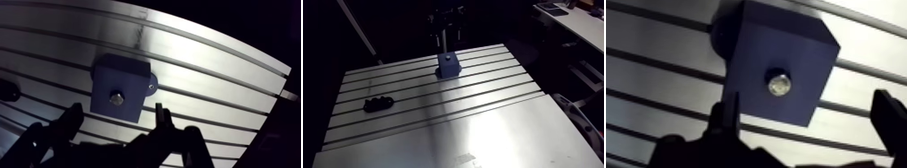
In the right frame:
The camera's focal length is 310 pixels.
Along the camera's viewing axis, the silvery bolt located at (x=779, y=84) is 22.8 cm out.
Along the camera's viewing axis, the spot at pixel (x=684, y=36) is 29.1 cm out.
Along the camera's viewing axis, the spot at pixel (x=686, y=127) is 34.3 cm out.
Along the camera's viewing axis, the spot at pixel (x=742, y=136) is 35.0 cm out.
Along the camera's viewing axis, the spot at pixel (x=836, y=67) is 30.8 cm out.
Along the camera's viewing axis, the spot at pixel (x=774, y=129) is 34.3 cm out.
